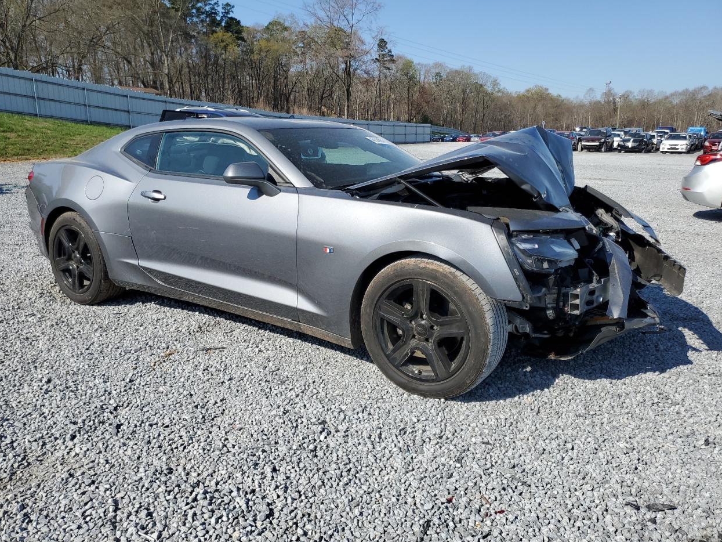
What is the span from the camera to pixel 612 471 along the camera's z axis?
7.89ft

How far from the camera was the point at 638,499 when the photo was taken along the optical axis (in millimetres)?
2211

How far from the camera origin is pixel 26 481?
2.33 meters

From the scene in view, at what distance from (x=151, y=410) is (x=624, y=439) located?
2.43 m

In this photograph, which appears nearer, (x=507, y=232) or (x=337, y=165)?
(x=507, y=232)

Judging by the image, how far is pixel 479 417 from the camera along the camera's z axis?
2.85 meters

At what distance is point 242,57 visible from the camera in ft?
189

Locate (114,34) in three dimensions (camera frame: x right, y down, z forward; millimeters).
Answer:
(-20427, -19595, 44709)

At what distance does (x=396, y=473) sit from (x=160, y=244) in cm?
242

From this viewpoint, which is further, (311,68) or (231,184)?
(311,68)

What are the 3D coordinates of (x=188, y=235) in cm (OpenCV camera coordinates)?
(-118, -24, 371)

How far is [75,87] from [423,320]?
25516 millimetres

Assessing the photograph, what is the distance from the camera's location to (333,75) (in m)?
60.5

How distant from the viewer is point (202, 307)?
4450mm

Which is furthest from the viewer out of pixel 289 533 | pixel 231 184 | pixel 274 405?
pixel 231 184

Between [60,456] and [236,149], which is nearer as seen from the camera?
[60,456]

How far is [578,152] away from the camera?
130 ft

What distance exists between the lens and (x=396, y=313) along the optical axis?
9.83 feet

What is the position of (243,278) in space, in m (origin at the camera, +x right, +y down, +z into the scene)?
(-0.77, 0.05, 3.53)

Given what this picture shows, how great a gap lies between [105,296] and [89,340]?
69 centimetres

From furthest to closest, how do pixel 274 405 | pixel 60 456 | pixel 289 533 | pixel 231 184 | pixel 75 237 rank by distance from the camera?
pixel 75 237
pixel 231 184
pixel 274 405
pixel 60 456
pixel 289 533

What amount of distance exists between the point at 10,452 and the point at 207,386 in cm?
99

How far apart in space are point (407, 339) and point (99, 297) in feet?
8.96
